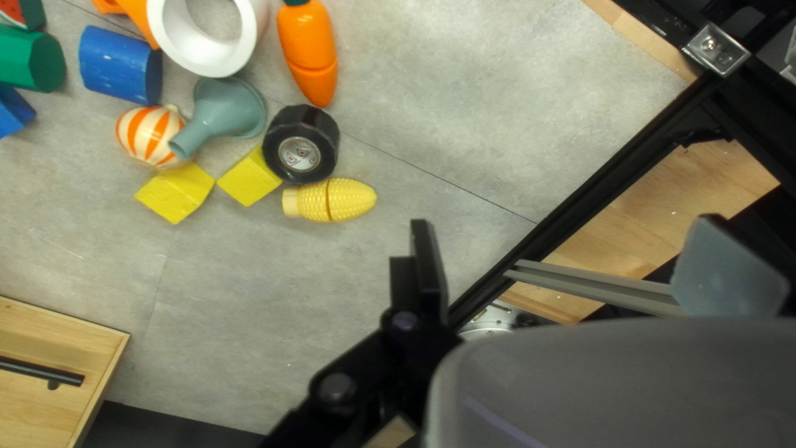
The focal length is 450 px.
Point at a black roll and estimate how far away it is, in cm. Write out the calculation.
Position in the image: (315, 124)
Endpoints: (295, 184), (305, 104)
Size in the image = √((305 - 295)² + (184 - 104)²) = 81 px
True size ≈ 6.3 cm
Distance from the camera = focal length · true size / size in the image = 450 · 6.3 / 81 = 35.0 cm
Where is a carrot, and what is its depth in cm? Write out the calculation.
Position in the image: (308, 49)
Endpoints: (285, 59), (335, 49)
Size in the image = √((335 - 285)² + (59 - 49)²) = 51 px
True size ≈ 3.3 cm
Distance from the camera = focal length · true size / size in the image = 450 · 3.3 / 51 = 29.1 cm
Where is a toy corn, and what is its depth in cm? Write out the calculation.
Position in the image: (331, 200)
Endpoints: (282, 199), (377, 199)
Size in the image = 377 - 282 = 95 px
True size ≈ 8.0 cm
Distance from the camera = focal length · true size / size in the image = 450 · 8.0 / 95 = 37.9 cm
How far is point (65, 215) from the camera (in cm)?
43.6
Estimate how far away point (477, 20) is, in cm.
29.7
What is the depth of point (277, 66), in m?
0.322
